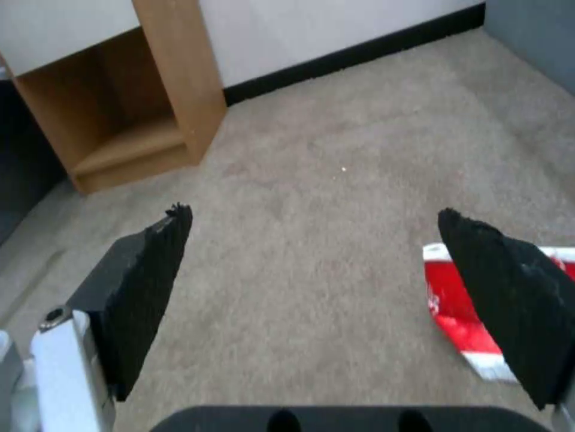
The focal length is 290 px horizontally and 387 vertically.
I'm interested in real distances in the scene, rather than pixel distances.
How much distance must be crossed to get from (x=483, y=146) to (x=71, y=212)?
1.023 metres

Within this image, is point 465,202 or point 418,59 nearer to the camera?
point 465,202

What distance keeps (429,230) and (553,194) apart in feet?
0.544

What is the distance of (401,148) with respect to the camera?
571 millimetres

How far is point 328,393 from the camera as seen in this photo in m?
0.312

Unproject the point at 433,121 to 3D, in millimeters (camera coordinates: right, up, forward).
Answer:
(298, 147, 602)

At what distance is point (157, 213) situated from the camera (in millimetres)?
684

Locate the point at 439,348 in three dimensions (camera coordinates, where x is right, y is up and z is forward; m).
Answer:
(0.159, -0.105, 0.309)

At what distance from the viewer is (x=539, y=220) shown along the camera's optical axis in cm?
37.7

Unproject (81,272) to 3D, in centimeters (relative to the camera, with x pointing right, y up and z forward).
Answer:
(-43.7, -8.8, 61.0)

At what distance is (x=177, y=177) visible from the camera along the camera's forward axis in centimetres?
78.0

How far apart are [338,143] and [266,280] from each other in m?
0.321

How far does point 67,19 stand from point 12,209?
50.8 cm

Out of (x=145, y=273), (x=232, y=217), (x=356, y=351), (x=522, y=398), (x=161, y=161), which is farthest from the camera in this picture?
(x=161, y=161)

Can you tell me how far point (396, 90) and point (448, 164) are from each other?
1.002 feet

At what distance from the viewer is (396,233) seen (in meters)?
0.431

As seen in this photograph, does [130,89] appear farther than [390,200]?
Yes

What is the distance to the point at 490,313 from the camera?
0.092 metres

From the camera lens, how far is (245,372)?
0.356 m

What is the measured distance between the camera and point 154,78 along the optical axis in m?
1.018

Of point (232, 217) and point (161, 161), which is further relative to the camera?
point (161, 161)

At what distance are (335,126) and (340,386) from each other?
50.2cm

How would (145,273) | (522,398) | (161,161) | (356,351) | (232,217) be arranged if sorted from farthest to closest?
1. (161,161)
2. (232,217)
3. (356,351)
4. (522,398)
5. (145,273)
